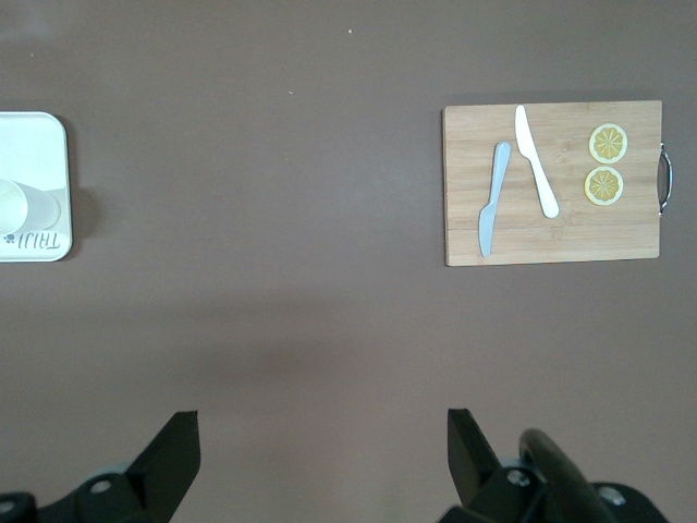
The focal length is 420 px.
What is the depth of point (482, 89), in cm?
63.8
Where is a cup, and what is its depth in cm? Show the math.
Location: (27, 207)
Edge pixels: (29, 186), (29, 230)
Size in pixels = 230 - 186 = 44 px
True size ≈ 5.9 cm
Distance from the camera = focal length × true size / size in pixels = 420 × 5.9 / 44 = 56.3 cm
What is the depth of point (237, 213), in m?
0.641
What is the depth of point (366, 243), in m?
0.649
